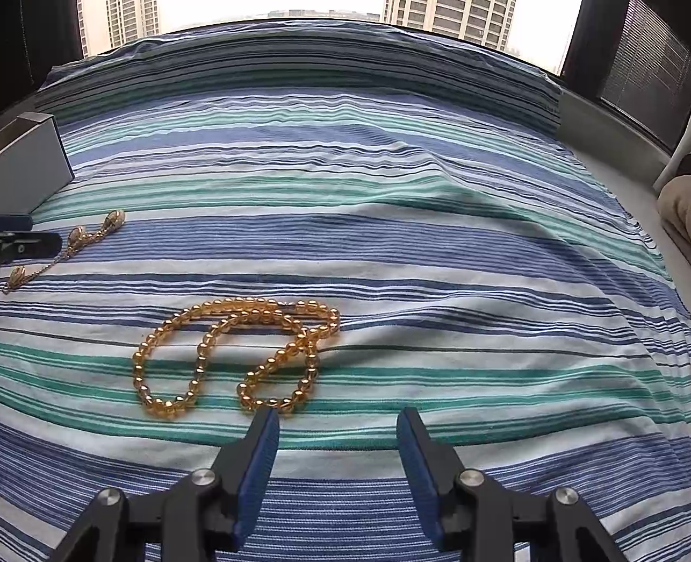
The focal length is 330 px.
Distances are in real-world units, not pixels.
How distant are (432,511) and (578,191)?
1.613ft

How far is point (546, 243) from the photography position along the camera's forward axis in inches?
10.66

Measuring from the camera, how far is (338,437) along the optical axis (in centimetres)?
14.5

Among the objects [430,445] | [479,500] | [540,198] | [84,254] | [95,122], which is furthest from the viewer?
[95,122]

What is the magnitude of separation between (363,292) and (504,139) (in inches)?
16.47

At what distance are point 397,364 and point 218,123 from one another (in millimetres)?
398

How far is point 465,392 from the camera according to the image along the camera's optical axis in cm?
17.0

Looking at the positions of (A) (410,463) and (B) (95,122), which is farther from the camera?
(B) (95,122)

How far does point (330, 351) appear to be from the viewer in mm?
180

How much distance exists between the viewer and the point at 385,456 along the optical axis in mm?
142

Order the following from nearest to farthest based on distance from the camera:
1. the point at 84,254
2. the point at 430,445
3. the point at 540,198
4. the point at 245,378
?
the point at 430,445
the point at 245,378
the point at 84,254
the point at 540,198

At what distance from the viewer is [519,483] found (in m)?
0.13

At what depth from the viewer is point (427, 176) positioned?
0.30 meters

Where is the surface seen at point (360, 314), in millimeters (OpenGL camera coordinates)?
(9, -21, -201)

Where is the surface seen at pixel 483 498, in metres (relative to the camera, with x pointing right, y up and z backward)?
(0.034, -0.050, -0.061)

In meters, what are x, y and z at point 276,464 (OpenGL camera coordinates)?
(-0.032, -0.084, -0.134)

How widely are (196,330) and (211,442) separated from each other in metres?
0.07

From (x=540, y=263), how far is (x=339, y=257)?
0.575 ft

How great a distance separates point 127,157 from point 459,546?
469mm

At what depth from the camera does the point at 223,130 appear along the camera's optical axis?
378 millimetres

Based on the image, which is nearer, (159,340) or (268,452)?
(268,452)

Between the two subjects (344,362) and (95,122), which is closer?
(344,362)

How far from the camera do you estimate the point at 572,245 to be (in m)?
0.28
